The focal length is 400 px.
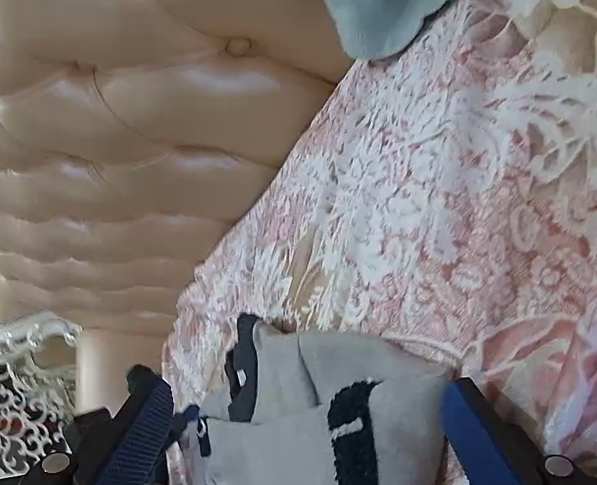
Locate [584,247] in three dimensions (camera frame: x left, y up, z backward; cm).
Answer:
(-7.8, 0.0, -9.0)

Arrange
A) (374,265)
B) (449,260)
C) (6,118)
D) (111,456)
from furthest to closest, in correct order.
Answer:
(6,118) > (374,265) > (449,260) > (111,456)

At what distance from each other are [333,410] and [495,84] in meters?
0.134

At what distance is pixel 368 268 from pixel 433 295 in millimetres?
39

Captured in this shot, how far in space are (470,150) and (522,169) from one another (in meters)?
0.025

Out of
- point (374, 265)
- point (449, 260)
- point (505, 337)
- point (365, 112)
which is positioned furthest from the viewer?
point (365, 112)

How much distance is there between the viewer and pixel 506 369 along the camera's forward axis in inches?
3.93

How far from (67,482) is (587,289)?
0.130 meters

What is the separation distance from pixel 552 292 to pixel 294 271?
0.144 meters

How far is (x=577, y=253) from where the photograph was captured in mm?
91

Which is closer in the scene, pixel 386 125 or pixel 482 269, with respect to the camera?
pixel 482 269

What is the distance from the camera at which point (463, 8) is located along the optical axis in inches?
5.98

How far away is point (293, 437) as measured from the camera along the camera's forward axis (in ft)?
0.503

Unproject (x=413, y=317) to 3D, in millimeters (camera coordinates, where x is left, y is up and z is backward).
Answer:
(-41, -26, -136)

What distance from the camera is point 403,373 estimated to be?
0.389 ft

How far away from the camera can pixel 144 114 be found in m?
0.327

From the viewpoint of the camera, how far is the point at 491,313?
11.0 centimetres

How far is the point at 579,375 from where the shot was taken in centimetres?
7.8

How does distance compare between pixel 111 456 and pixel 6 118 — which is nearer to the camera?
pixel 111 456

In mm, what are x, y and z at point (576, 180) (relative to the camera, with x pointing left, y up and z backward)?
(-81, 19, -96)

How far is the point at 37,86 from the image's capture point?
299 mm

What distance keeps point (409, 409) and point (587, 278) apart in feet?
0.211

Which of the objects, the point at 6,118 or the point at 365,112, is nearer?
the point at 365,112
